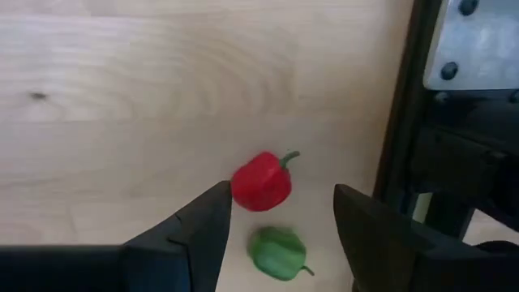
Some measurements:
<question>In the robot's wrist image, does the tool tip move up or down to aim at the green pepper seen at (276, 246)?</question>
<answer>down</answer>
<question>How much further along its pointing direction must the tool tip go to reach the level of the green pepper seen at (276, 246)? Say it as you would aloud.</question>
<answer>thirty-four millimetres</answer>
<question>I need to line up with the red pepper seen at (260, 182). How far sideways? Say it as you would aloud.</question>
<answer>eleven millimetres to the left</answer>
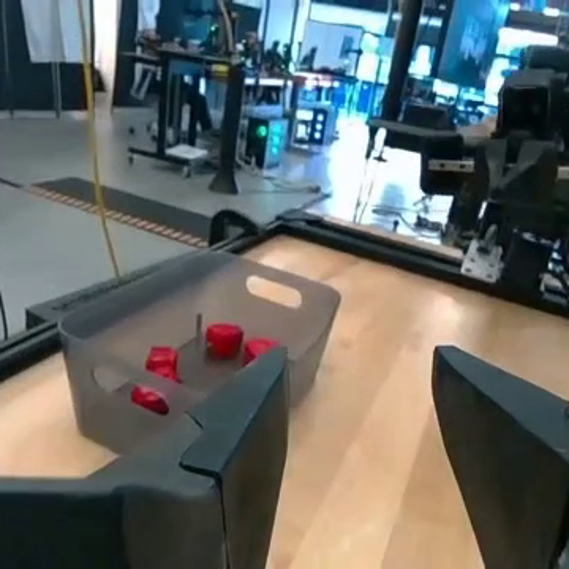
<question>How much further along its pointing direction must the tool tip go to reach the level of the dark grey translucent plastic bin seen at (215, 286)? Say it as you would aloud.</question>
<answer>three hundred fifty-five millimetres</answer>
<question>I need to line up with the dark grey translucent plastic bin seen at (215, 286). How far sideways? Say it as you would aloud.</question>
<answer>one hundred two millimetres to the left</answer>
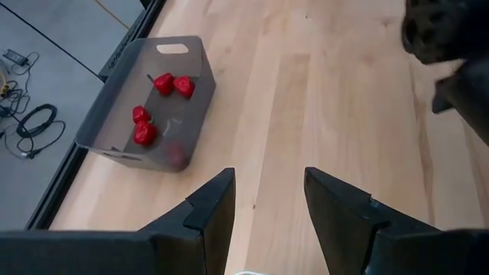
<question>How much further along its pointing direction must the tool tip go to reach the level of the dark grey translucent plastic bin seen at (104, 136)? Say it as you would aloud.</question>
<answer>two hundred forty-two millimetres</answer>
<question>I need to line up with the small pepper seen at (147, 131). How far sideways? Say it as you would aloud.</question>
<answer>one hundred sixty-one millimetres to the left</answer>
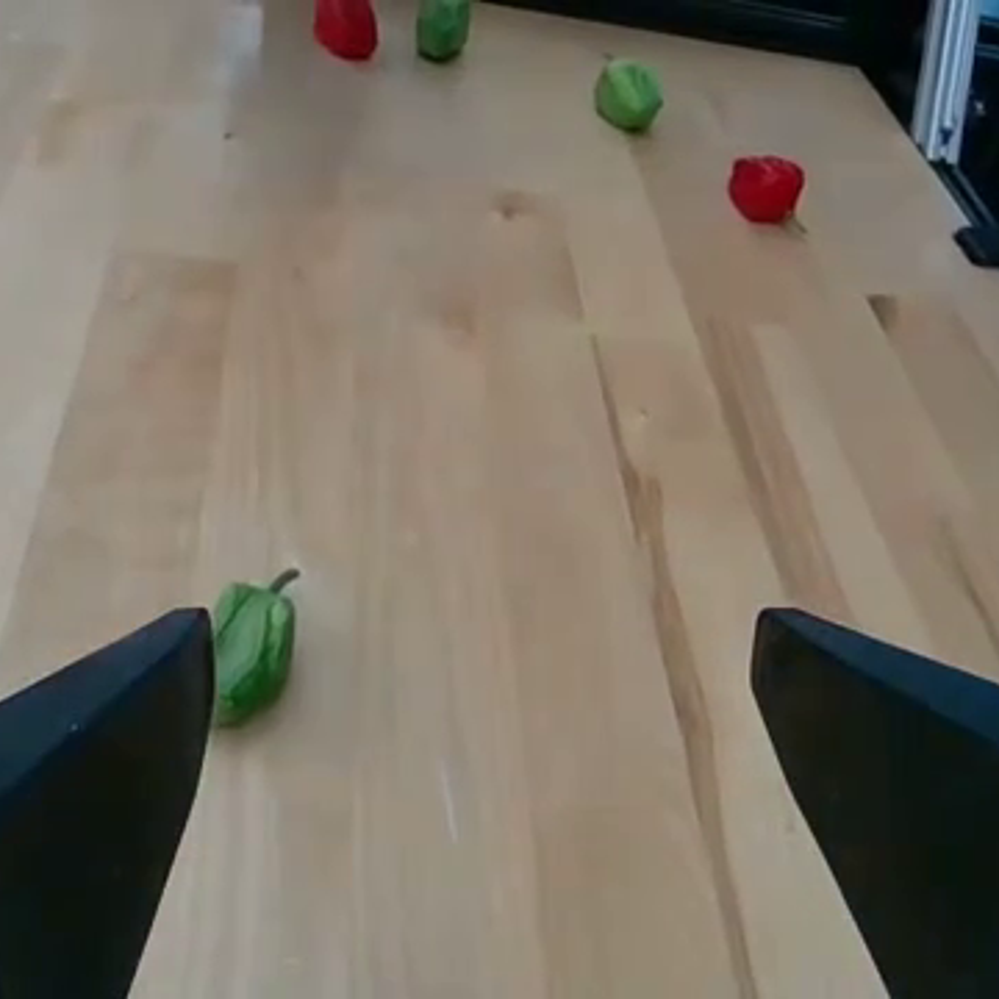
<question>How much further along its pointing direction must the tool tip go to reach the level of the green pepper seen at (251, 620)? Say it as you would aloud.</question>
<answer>one hundred nine millimetres</answer>
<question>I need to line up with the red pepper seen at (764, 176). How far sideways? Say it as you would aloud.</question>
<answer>one hundred sixty millimetres to the right</answer>
